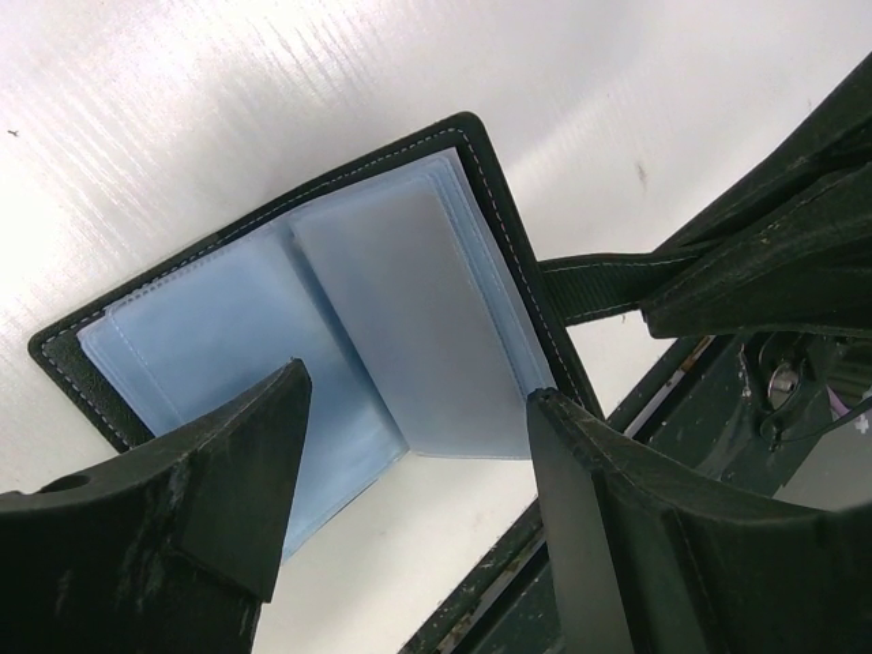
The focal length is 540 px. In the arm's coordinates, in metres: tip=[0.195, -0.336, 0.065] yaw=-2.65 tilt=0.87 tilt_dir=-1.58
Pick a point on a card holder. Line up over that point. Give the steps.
Card holder: pixel (388, 275)
Going straight down, the gripper lands at: (373, 379)
Error right in the picture ≈ -0.004 m
Error up in the picture ≈ 0.034 m
Picture right, in the arm's axes = (cos(yaw), sin(yaw)) = (cos(-2.65), sin(-2.65)) = (-0.882, -0.472)
Picture up, in the arm's axes = (-sin(yaw), cos(yaw)) = (0.472, -0.882)
Move = error right × picture right + error up × picture up = -0.004 × (-0.882, -0.472) + 0.034 × (0.472, -0.882) = (0.020, -0.028) m
New position = tip + move = (0.195, -0.336) + (0.020, -0.028) = (0.215, -0.364) m
Distance to move = √(0.020² + (-0.028)²) = 0.034 m
Lined up to begin with (within 0.02 m)? 0.034 ≥ 0.02, so no
